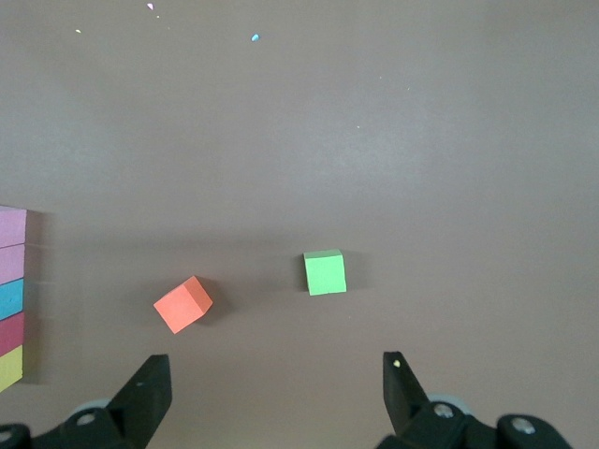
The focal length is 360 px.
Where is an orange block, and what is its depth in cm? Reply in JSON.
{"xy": [182, 304], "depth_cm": 58.0}
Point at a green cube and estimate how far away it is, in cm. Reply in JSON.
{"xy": [325, 273], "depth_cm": 56.6}
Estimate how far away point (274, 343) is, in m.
0.642
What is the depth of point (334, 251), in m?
0.606
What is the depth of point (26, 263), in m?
0.631
